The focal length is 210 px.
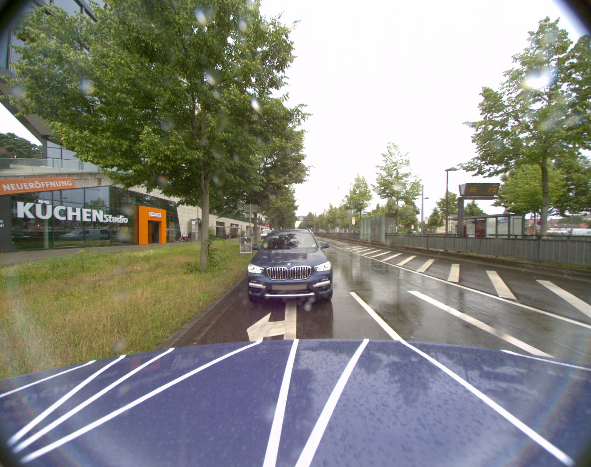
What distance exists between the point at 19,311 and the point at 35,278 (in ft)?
9.72

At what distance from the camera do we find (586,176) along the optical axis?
2290cm

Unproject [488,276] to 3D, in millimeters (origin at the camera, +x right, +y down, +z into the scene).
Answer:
(6847, 1435, 7392)

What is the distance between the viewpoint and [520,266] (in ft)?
24.0

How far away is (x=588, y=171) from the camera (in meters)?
20.7

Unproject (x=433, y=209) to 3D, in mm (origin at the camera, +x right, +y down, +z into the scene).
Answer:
(30862, -5935, 46699)

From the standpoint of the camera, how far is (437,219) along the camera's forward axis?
150 ft

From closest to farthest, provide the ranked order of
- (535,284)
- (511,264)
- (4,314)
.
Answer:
(4,314) < (535,284) < (511,264)

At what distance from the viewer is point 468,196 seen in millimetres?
10165

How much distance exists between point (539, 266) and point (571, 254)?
3.08 feet

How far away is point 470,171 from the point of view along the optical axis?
356 inches

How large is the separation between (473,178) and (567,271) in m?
4.49

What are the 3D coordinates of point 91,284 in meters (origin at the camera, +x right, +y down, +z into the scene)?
(-5.54, 1.31, 5.61)

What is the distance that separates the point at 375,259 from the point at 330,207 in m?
35.3

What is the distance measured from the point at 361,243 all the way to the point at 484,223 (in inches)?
506

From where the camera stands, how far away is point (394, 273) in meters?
8.28

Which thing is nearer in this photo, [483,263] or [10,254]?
[483,263]

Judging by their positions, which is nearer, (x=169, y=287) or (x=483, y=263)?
(x=169, y=287)

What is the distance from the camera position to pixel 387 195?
16.8 m

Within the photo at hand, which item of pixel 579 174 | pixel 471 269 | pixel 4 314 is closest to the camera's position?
pixel 4 314

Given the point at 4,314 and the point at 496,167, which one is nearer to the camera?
the point at 4,314

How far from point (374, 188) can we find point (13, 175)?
80.0ft

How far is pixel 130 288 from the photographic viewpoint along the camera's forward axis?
519cm
